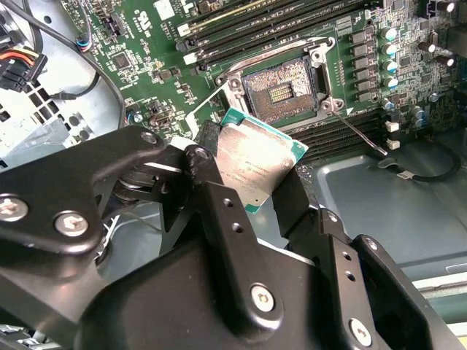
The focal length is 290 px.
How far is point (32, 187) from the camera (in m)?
0.07
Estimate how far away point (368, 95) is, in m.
0.25
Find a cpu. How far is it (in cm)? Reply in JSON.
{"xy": [252, 165], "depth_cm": 14.6}
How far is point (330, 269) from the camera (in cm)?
8.7
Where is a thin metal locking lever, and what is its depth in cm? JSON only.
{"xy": [357, 131], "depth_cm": 23.8}
